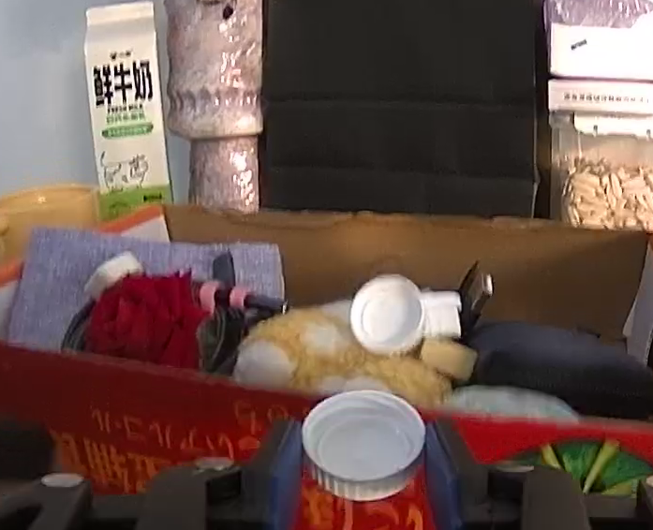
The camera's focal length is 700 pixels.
(1) Is it the case that the milk carton @ (126, 111) lies farther from the camera than the red cardboard box @ (213, 420)?
A: No B: Yes
Solution: B
(2) Is it the case that the black paper bag @ (405, 46) lies farther from the camera than the white screw cap @ (363, 446)?
A: No B: Yes
Solution: B
(3) Is it the case that the lavender cloth @ (63, 285) lies farther from the camera than the dark navy pouch @ (559, 369)?
A: Yes B: No
Solution: A
(4) Is it the case that point (586, 178) lies farther from the camera than point (192, 90)?
A: Yes B: No
Solution: B
(5) Is it the case that point (558, 8) lies farther from the camera than point (277, 144)?
A: No B: Yes
Solution: A
(6) Is it the case that point (64, 82) lies farther from the camera than point (88, 298)?
A: Yes B: No
Solution: A
(7) How far into the scene is point (103, 285), counting from the camera?
A: 1.38 m B: 0.31 m C: 0.66 m D: 0.15 m
Solution: B
(8) What's the distance between the black paper bag @ (405, 46) and the dark navy pouch @ (559, 369)?
A: 1.70 m B: 0.83 m C: 0.41 m D: 0.20 m
Solution: C
